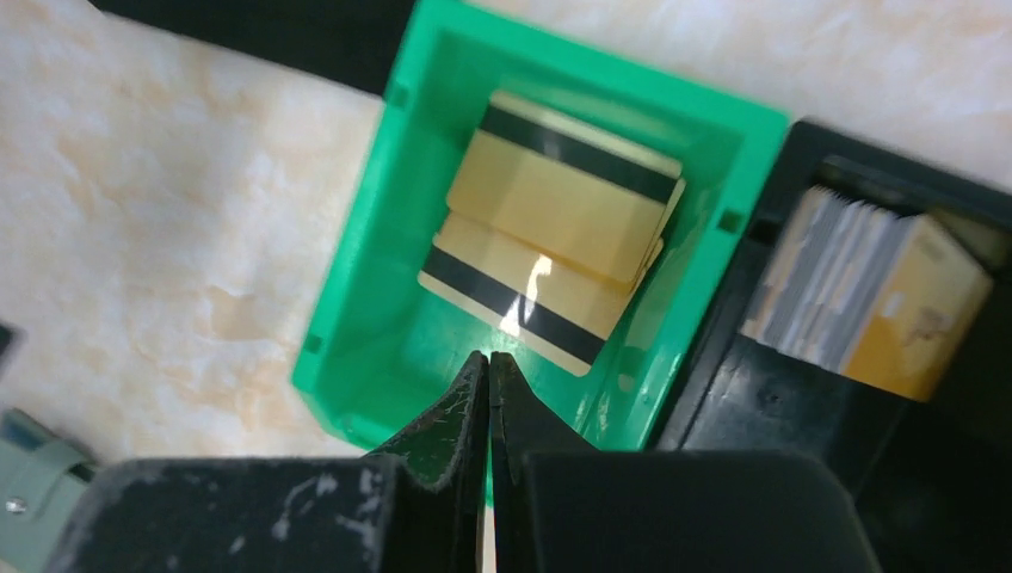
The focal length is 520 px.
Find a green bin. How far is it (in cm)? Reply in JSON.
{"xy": [392, 339], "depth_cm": 23.6}
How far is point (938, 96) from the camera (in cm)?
20.9
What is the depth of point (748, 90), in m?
0.22
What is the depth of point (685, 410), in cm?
16.1
